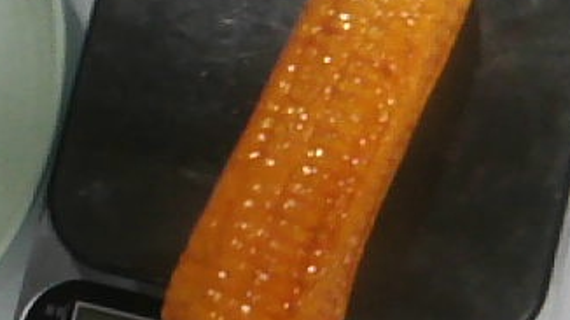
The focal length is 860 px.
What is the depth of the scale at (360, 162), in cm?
22.8
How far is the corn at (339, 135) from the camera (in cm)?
19.8
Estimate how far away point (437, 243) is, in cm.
22.5
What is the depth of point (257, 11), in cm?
23.4
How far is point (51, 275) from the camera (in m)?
0.250
